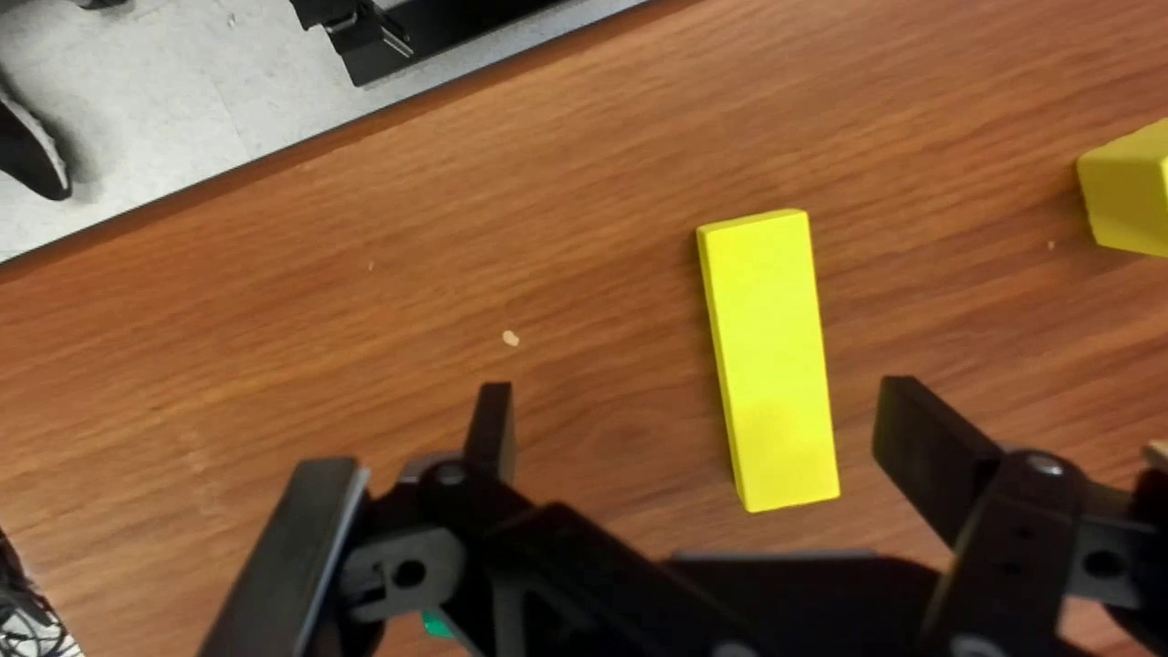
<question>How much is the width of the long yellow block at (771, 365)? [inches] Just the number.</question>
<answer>1.3</answer>
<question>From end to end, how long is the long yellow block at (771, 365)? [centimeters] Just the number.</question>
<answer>9.3</answer>
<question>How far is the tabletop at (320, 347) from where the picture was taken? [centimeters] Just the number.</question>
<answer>21.7</answer>
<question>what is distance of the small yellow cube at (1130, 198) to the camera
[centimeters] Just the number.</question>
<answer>18.2</answer>
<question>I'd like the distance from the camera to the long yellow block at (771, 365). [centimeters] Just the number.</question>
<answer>20.2</answer>
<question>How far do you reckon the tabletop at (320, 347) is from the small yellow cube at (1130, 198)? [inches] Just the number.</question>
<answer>9.4</answer>
